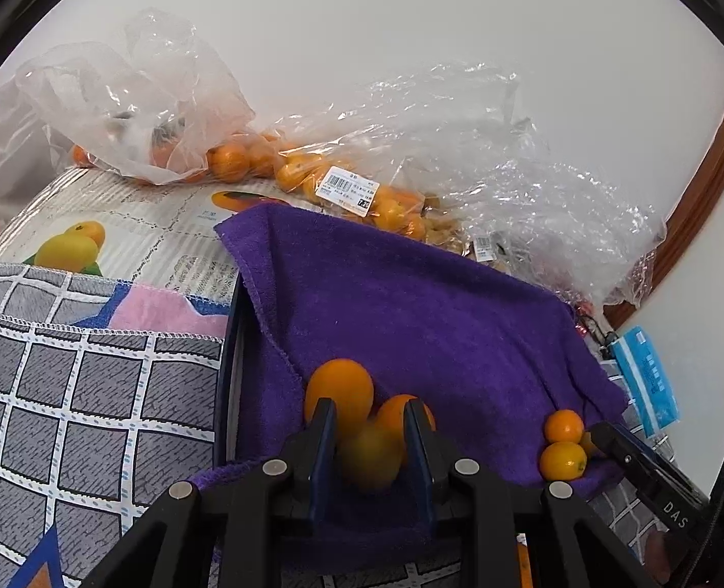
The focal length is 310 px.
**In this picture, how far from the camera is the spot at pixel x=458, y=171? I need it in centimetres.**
Roughly 32.1 cm from the viewpoint.

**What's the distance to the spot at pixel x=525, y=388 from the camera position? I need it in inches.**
I'd estimate 8.8 in.

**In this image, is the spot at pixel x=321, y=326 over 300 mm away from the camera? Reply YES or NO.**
NO

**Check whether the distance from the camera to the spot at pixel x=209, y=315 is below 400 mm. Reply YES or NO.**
YES

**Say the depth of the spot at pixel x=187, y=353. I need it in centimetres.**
About 14.1 cm.

